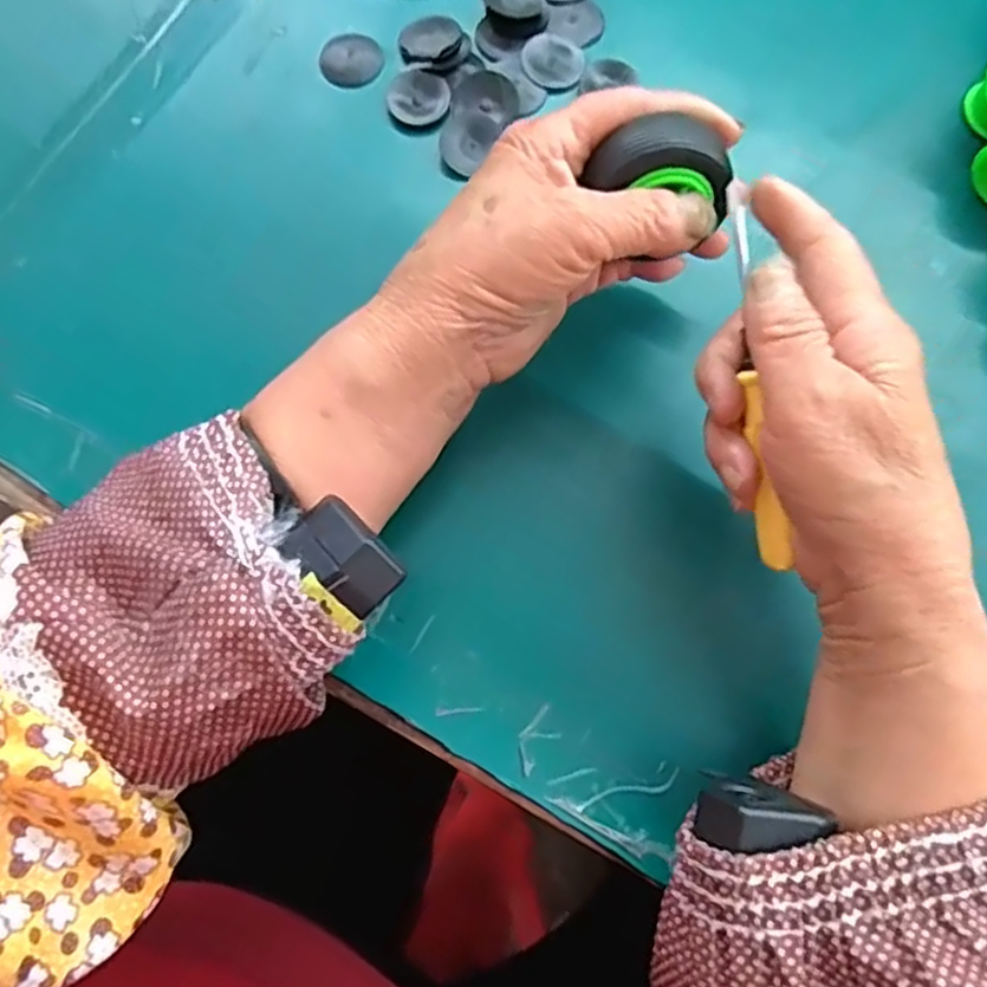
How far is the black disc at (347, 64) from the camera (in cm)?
35.4
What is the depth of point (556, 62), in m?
0.347
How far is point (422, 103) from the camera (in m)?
0.340
